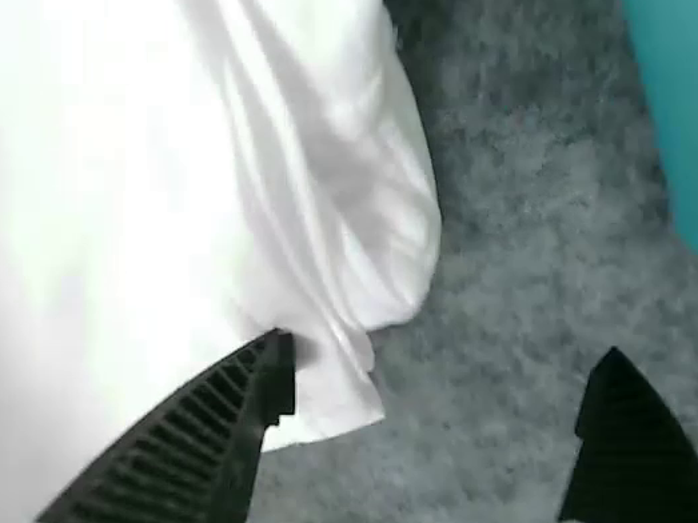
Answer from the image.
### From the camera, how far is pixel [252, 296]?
12.1 cm

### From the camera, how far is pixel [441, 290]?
14.4 cm

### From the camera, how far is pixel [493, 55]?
12.4 cm

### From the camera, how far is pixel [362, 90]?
10.8 cm

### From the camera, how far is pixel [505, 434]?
15.9 cm

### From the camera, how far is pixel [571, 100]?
12.6 cm

